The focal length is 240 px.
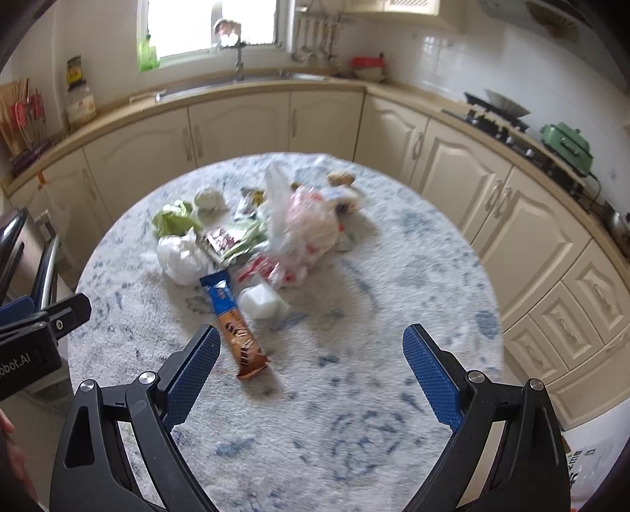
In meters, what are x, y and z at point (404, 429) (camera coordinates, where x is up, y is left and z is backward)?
(-0.139, -0.078, -0.151)

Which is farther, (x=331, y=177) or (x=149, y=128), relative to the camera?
(x=149, y=128)

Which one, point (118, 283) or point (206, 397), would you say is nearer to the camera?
point (206, 397)

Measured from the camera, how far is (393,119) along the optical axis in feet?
3.133

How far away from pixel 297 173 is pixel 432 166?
2.577 ft

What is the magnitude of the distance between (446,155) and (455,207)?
22.5cm

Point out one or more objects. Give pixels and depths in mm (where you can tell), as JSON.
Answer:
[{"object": "blue-and-orange snack wrapper", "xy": [236, 327], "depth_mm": 194}, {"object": "trash", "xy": [252, 240], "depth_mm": 247}, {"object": "clear plastic bag", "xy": [307, 220]}, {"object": "green wrapper", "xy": [173, 220], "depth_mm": 266}]

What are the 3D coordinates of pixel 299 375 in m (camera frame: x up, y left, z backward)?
(-0.095, 0.008, -0.184)

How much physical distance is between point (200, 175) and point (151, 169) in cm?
56.2

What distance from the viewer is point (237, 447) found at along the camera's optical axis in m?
0.137

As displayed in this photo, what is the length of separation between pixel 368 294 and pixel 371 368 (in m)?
0.080

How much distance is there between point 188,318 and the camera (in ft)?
0.687

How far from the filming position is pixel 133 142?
2.049 ft

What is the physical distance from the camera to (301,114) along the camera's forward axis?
93.7 cm

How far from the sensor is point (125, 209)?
768 millimetres

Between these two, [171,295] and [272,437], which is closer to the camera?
[272,437]

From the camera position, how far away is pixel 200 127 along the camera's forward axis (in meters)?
0.746

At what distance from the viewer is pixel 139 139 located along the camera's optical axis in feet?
2.068
